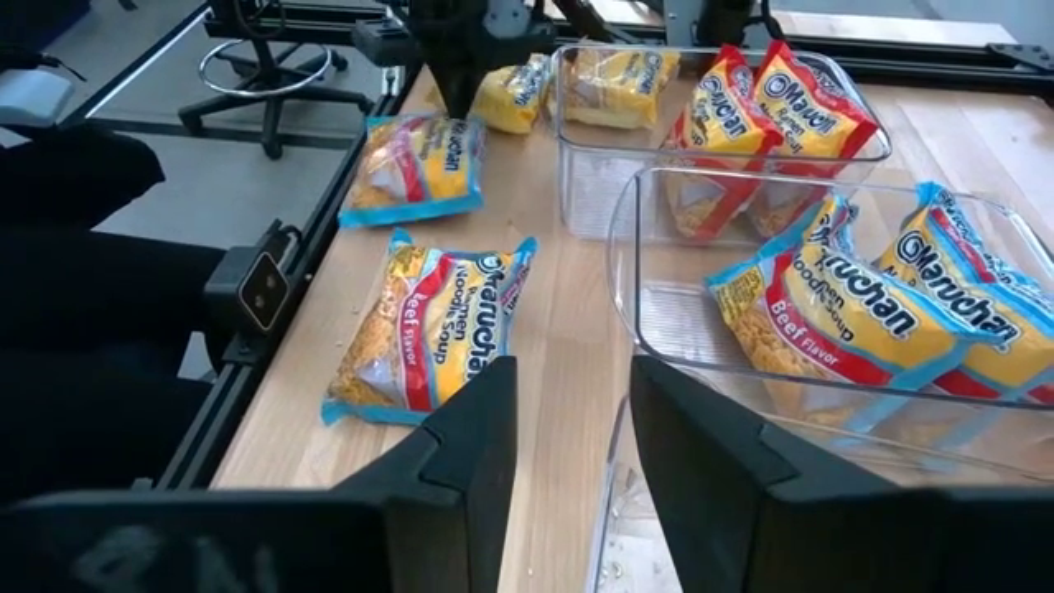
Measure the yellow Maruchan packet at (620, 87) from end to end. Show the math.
Physical size ≈ 10.2 cm
Opposite edges: (562, 84), (661, 90)
Size in the image = √((661 − 562)² + (90 − 84)²) = 99 px
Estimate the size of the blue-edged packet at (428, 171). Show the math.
Physical size ≈ 10.8 cm
Opposite edges: (358, 171), (480, 171)
Size in the image = 480 − 358 = 122 px
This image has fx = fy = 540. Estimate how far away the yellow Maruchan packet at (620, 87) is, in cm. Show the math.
Distance from the camera = focal length × physical size / size in the image = 540 × 10.2 / 99 = 55.6 cm
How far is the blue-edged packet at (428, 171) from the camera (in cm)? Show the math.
Distance from the camera = focal length × physical size / size in the image = 540 × 10.8 / 122 = 47.8 cm
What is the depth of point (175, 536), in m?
0.034
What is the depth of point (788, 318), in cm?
32.6
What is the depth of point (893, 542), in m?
0.041
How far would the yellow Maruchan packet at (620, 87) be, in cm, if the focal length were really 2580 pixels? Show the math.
Distance from the camera = focal length × physical size / size in the image = 2580 × 10.2 / 99 = 265.8 cm
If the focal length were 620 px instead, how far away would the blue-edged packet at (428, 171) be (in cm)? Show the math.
Distance from the camera = focal length × physical size / size in the image = 620 × 10.8 / 122 = 54.9 cm
